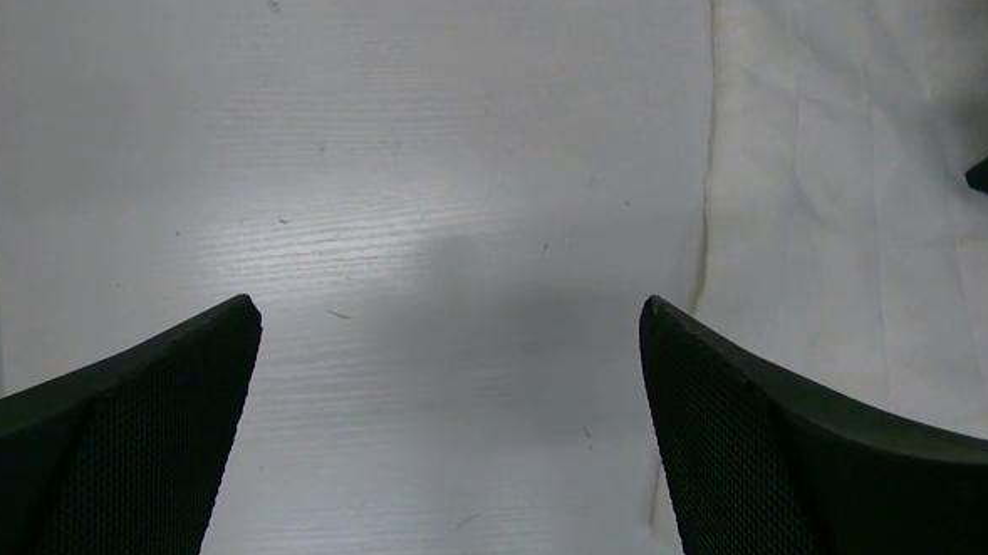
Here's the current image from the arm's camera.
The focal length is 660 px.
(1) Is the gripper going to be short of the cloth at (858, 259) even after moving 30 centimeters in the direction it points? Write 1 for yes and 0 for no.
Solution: 0
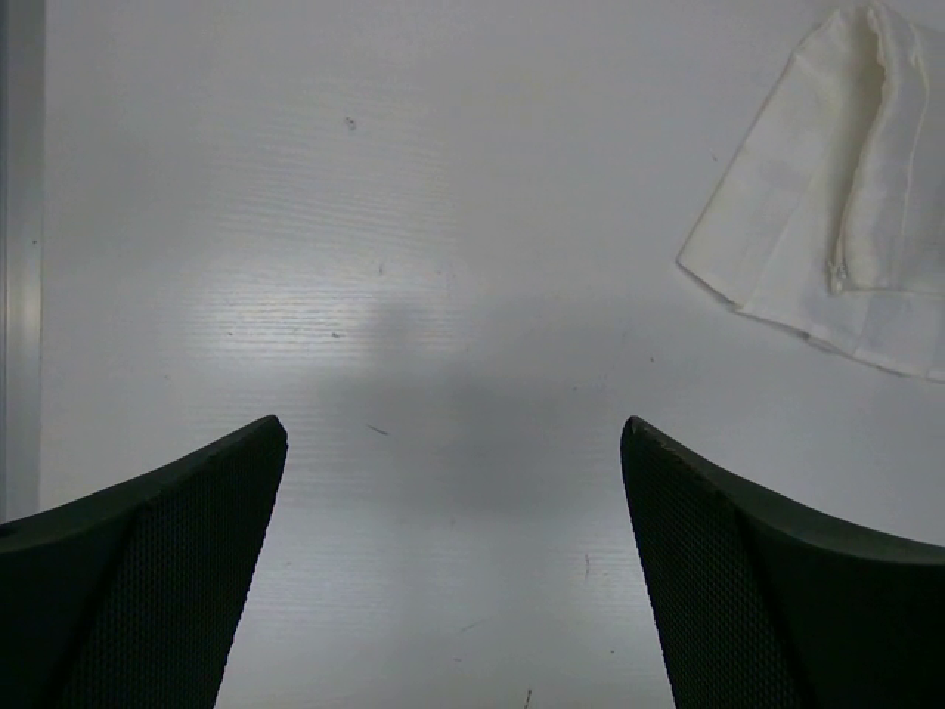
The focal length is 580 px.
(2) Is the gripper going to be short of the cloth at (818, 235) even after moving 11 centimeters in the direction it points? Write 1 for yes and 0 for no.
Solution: 1
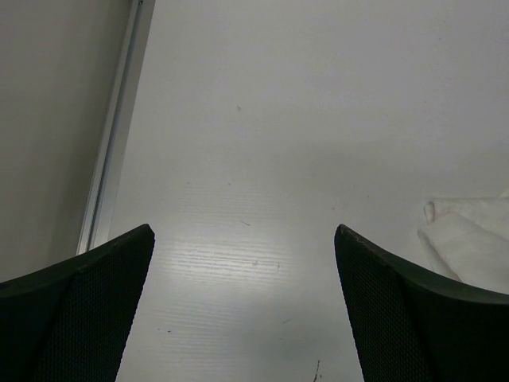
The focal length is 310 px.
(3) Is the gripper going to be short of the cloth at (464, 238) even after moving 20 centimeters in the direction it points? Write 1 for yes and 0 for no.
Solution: 0
